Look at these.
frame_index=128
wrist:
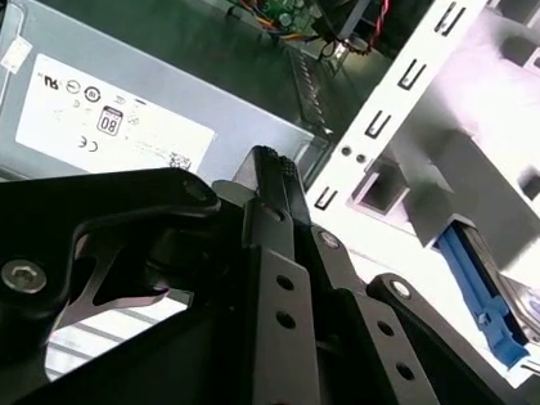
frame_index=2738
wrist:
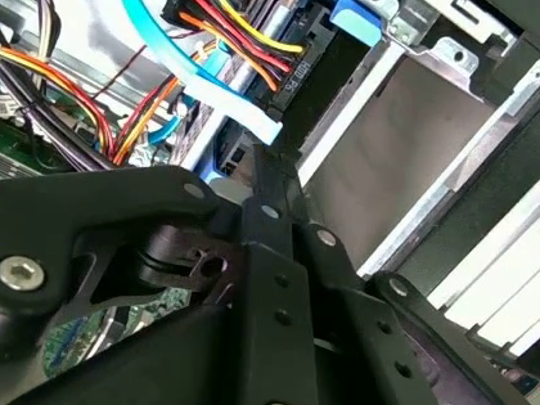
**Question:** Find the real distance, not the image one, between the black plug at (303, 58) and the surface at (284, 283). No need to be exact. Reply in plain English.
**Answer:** ~4 inches

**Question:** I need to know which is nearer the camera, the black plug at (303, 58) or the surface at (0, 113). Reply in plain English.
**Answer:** The nearer one is the black plug at (303, 58).

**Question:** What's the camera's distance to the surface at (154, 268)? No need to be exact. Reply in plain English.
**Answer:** About 4 inches.

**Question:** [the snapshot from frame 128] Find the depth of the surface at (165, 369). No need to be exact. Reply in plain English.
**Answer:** Around 3 inches.

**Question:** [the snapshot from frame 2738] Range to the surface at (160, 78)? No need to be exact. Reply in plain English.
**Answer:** The camera is 13 inches from the surface at (160, 78).

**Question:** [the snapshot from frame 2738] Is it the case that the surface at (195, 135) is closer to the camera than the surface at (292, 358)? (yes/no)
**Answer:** No

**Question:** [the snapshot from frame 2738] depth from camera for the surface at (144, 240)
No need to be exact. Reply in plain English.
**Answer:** Looks like 4 inches.

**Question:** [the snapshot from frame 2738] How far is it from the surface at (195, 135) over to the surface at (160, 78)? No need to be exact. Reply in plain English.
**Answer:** Best guess: 5 inches.

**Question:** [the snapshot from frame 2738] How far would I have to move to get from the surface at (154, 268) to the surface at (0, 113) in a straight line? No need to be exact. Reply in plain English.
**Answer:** Best guess: 9 inches.

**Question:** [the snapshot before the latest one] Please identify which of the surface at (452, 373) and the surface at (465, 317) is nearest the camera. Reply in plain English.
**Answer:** The surface at (452, 373) sits closer.

